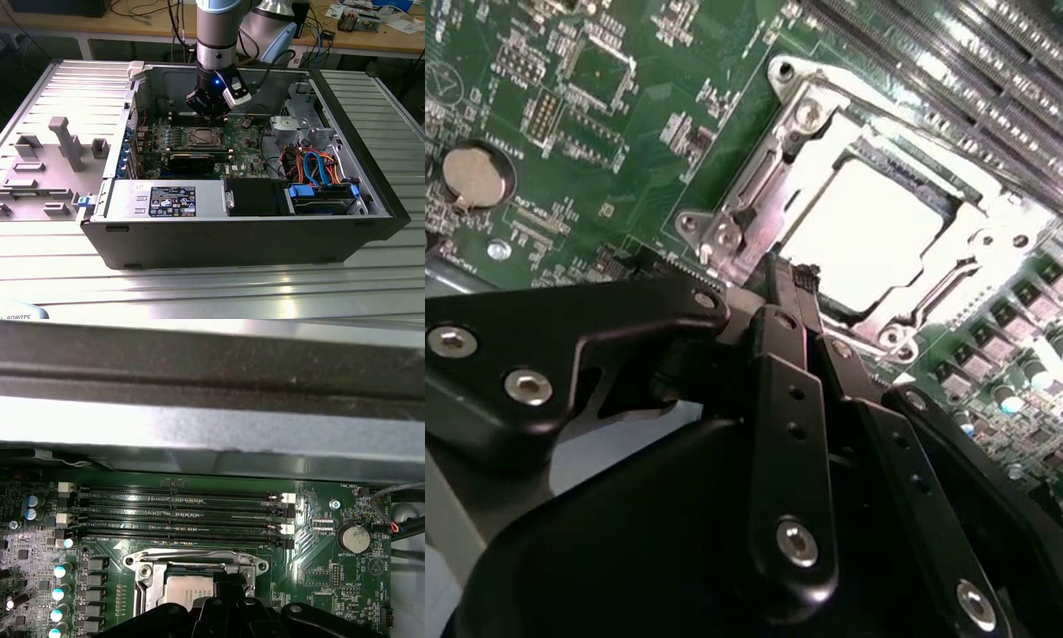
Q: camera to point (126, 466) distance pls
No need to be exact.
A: 18 centimeters
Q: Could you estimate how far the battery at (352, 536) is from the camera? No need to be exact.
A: 19 centimeters
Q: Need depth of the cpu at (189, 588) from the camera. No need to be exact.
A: 18 centimeters
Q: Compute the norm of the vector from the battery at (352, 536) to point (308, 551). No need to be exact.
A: 3 centimeters
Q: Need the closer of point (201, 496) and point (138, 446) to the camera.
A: point (138, 446)
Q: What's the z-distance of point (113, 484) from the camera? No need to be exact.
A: 19 centimeters
